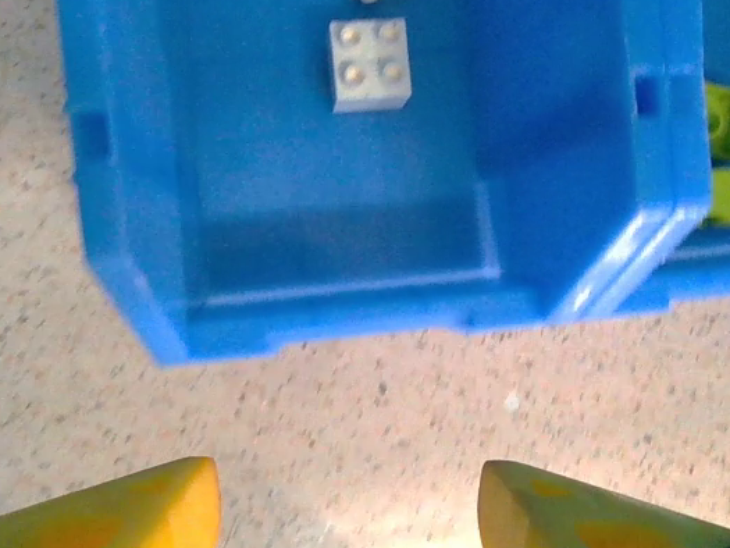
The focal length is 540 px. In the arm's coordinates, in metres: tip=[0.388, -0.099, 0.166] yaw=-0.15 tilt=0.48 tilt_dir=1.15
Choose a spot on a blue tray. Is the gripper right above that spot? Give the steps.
Blue tray: at (255, 220)
Spot straight below the gripper: (303, 360)
Offset right in the picture ≈ -0.022 m
Offset up in the picture ≈ 0.063 m
Picture right, in the arm's axes = (cos(yaw), sin(yaw)) = (cos(-0.15), sin(-0.15)) = (0.989, -0.149)
Picture up, in the arm's axes = (-sin(yaw), cos(yaw)) = (0.149, 0.989)
Move = offset right * picture right + offset up * picture up = -0.022 * (0.989, -0.149) + 0.063 * (0.149, 0.989) = (-0.012, 0.066) m
Goal = tip + move = (0.388, -0.099) + (-0.012, 0.066) = (0.376, -0.033) m
Distance to move = sqrt((-0.012)^2 + 0.066^2) = 0.067 m
Lined up (within 0.02 m)? 0.067 >= 0.02, so no
